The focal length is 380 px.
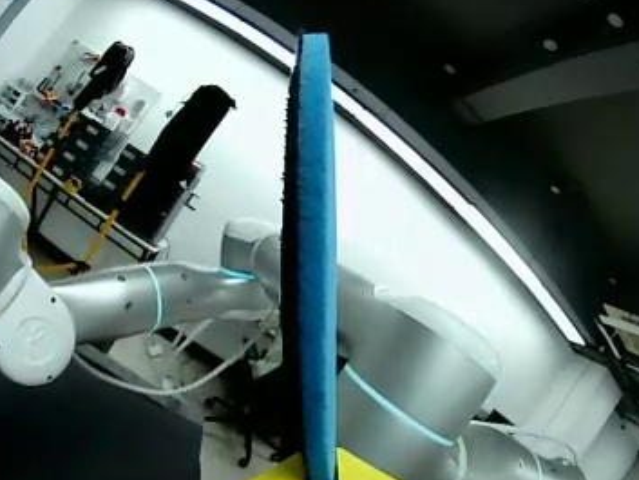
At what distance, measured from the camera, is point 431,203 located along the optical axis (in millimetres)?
3537

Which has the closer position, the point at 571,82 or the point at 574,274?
the point at 571,82

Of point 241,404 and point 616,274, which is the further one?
point 616,274

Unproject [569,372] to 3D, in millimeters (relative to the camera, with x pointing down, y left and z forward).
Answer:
(1583, -3265, 3979)

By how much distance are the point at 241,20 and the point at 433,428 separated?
3.115 metres

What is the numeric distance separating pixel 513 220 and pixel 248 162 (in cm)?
245.1

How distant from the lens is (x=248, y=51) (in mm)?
3095

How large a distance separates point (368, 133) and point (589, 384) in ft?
13.356

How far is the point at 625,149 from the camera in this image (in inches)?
83.19

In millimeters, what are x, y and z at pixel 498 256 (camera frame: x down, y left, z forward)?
(121, -1892, 3745)

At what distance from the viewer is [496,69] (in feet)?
7.758

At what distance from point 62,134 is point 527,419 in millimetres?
5705

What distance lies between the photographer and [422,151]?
3.095 meters

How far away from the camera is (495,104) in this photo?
2466 mm

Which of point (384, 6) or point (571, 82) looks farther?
point (384, 6)

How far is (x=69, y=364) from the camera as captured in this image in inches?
28.94

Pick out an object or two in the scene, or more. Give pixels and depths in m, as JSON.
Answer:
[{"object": "insole", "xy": [315, 223], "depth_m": 0.070}]

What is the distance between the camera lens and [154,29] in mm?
2881
